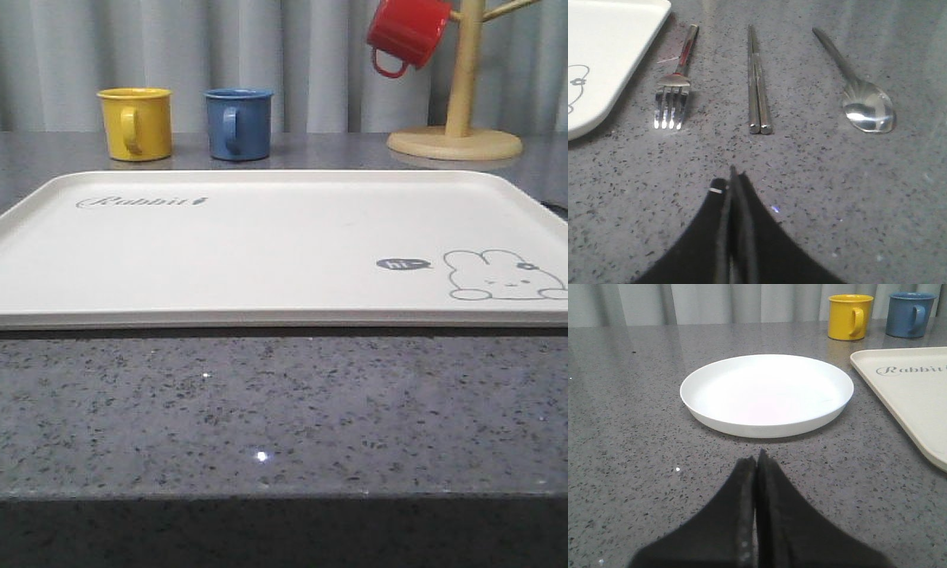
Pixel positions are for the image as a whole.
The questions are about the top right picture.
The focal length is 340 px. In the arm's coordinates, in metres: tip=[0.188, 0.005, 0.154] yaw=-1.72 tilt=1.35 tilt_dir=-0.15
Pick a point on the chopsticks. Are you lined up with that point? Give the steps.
Chopsticks: pixel (757, 83)
Where the gripper would land, going straight down: (735, 280)
Error right in the picture ≈ 0.020 m
Error up in the picture ≈ 0.157 m
Picture right, in the arm's axes = (cos(yaw), sin(yaw)) = (cos(-1.72), sin(-1.72)) = (-0.149, -0.989)
Picture up, in the arm's axes = (-sin(yaw), cos(yaw)) = (0.989, -0.149)
Move = error right · picture right + error up · picture up = 0.020 · (-0.149, -0.989) + 0.157 · (0.989, -0.149) = (0.152, -0.043) m
Goal = tip + move = (0.188, 0.005) + (0.152, -0.043) = (0.340, -0.038) m
Length of the move = √(0.152² + (-0.043)²) = 0.158 m
Lined up (within 0.02 m)? 0.158 ≥ 0.02, so no
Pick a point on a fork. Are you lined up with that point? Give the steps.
Fork: pixel (677, 83)
Where the gripper would land, going straight down: (735, 280)
Error right in the picture ≈ -0.039 m
Error up in the picture ≈ 0.133 m
Picture right, in the arm's axes = (cos(yaw), sin(yaw)) = (cos(-1.72), sin(-1.72)) = (-0.149, -0.989)
Picture up, in the arm's axes = (-sin(yaw), cos(yaw)) = (0.989, -0.149)
Move = error right · picture right + error up · picture up = -0.039 · (-0.149, -0.989) + 0.133 · (0.989, -0.149) = (0.137, 0.019) m
Goal = tip + move = (0.188, 0.005) + (0.137, 0.019) = (0.325, 0.024) m
Length of the move = √(0.137² + 0.019²) = 0.138 m
Lined up (within 0.02 m)? 0.138 ≥ 0.02, so no
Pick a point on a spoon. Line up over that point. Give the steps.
Spoon: pixel (859, 88)
Where the gripper would land, going straight down: (735, 280)
Error right in the picture ≈ 0.102 m
Error up in the picture ≈ 0.157 m
Picture right, in the arm's axes = (cos(yaw), sin(yaw)) = (cos(-1.72), sin(-1.72)) = (-0.149, -0.989)
Picture up, in the arm's axes = (-sin(yaw), cos(yaw)) = (0.989, -0.149)
Move = error right · picture right + error up · picture up = 0.102 · (-0.149, -0.989) + 0.157 · (0.989, -0.149) = (0.140, -0.124) m
Goal = tip + move = (0.188, 0.005) + (0.140, -0.124) = (0.328, -0.119) m
Length of the move = √(0.140² + (-0.124)²) = 0.187 m
Lined up before moving (within 0.02 m)? 0.187 ≥ 0.02, so no
